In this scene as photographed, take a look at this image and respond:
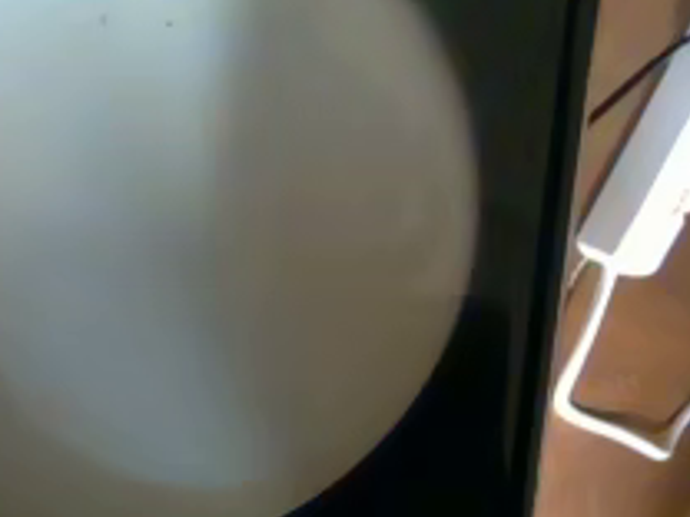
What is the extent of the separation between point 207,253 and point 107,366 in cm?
1.2

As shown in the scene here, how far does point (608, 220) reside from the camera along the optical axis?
2.016ft

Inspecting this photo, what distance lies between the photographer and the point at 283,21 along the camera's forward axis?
8.3 cm

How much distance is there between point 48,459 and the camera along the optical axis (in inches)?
3.36

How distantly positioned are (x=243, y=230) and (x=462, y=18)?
0.023 m

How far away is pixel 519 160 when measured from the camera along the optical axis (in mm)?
89

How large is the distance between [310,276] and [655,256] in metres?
0.578

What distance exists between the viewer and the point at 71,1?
0.079 meters

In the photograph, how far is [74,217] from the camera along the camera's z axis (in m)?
0.083

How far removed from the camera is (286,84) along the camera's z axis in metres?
0.084

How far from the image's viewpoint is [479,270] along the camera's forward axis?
90 millimetres

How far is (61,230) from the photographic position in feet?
0.271

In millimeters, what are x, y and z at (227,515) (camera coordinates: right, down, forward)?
(-10, 21, 89)

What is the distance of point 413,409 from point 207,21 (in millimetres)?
35

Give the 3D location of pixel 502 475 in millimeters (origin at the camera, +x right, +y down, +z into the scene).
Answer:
(13, 18, 94)

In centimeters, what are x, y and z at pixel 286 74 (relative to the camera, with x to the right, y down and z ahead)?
(-0.5, -1.4, 8.3)

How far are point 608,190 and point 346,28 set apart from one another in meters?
0.549
